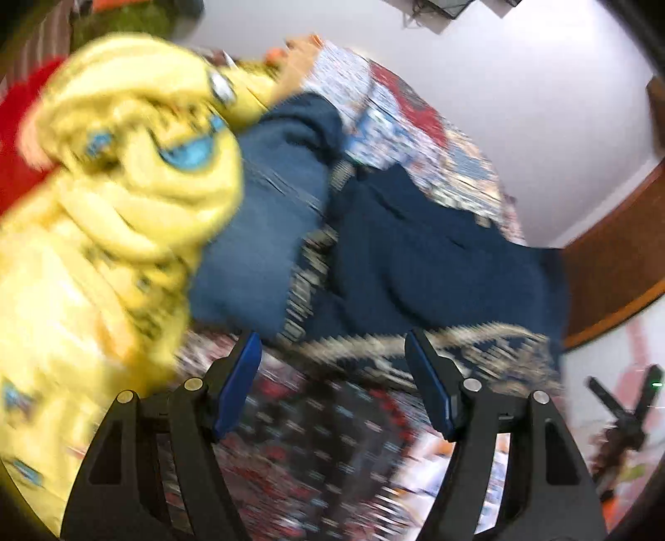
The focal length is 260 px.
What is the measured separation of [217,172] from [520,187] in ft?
5.938

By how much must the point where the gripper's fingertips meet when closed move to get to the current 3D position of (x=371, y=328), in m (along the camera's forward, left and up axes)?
(0.052, -0.028, -0.009)

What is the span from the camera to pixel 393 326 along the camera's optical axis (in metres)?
0.184

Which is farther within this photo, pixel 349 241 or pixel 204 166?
pixel 349 241

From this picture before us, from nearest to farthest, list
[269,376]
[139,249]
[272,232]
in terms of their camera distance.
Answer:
[139,249] < [269,376] < [272,232]

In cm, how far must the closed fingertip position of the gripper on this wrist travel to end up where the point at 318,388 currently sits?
7.1

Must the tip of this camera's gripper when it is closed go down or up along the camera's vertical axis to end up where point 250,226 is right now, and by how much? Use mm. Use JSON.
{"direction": "up", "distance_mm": 68}

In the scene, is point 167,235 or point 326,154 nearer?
point 167,235

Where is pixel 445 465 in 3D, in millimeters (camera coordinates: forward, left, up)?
(151, -94, -165)

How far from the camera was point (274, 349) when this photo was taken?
194mm

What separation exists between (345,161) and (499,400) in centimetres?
32.0

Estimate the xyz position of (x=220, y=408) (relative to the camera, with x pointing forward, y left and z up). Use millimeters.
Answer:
(63, 34, -42)

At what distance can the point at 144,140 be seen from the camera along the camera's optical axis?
128 mm

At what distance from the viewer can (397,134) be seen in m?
0.372

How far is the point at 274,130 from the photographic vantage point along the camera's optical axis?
24.1 cm

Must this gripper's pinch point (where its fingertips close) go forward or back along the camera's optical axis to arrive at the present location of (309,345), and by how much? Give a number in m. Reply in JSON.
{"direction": "forward", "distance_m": 0.052}

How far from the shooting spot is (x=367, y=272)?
8.01 inches

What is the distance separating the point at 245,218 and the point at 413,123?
0.390 m

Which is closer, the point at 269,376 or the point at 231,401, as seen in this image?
the point at 231,401

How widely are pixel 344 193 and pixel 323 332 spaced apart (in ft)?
0.478

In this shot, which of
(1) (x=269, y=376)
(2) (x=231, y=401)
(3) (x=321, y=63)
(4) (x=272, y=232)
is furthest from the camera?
(3) (x=321, y=63)

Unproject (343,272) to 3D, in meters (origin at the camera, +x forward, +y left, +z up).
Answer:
(0.201, -0.008, -0.003)

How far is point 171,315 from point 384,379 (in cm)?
16.4

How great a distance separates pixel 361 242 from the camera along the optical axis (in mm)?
213

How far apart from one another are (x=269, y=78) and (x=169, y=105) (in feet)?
0.607

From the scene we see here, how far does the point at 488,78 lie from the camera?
0.802 metres

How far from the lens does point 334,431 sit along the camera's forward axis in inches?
5.97
